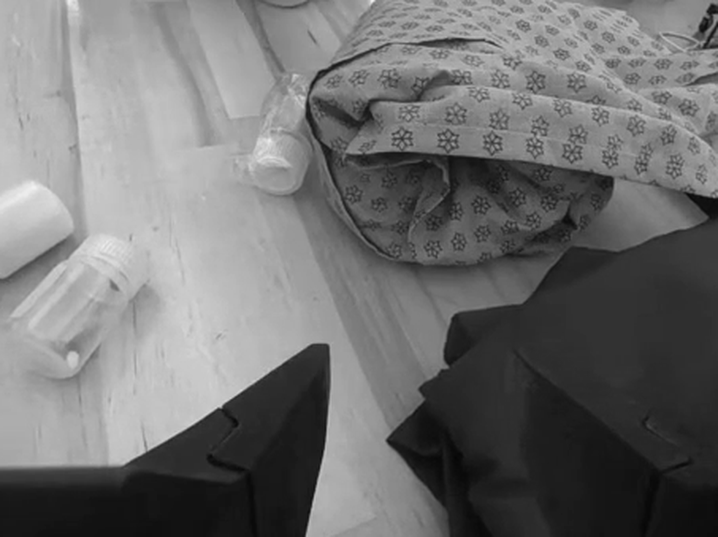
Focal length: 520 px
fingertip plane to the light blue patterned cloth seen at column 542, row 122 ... 5.2 in.
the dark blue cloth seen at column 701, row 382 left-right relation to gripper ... Right.
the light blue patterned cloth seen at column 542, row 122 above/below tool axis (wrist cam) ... Up 1.6 in.
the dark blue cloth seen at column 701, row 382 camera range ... 7.9 in.
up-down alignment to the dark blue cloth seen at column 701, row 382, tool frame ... Down 2.1 in.
